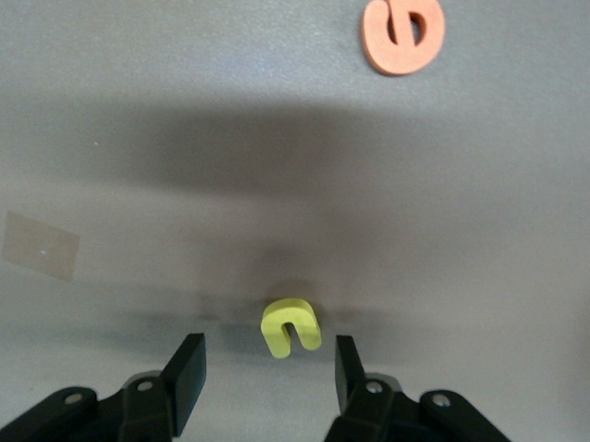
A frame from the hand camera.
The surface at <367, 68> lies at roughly 13cm from the camera.
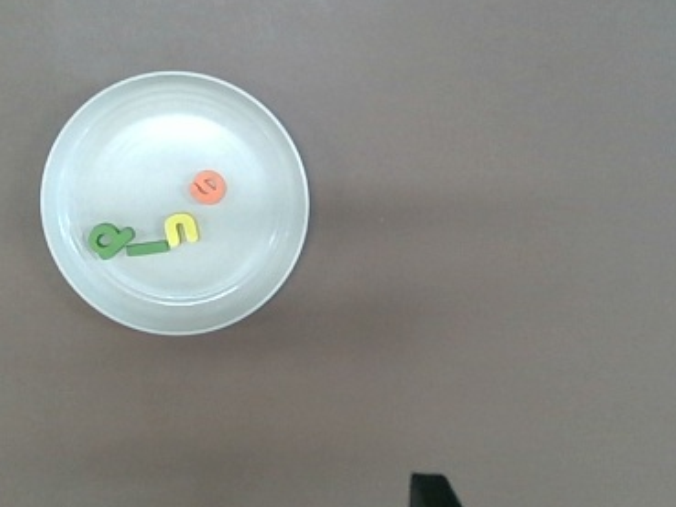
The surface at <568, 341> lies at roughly 60cm from the camera.
